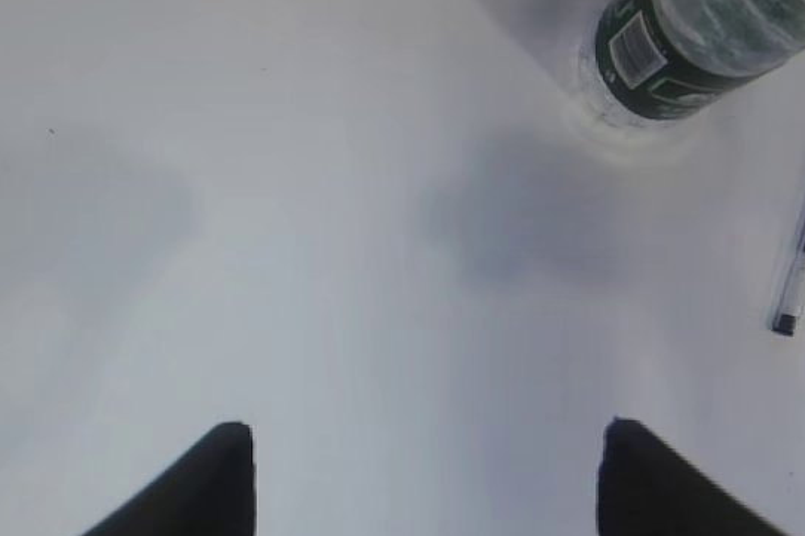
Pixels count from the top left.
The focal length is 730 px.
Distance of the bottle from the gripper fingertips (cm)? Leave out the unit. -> 18.3
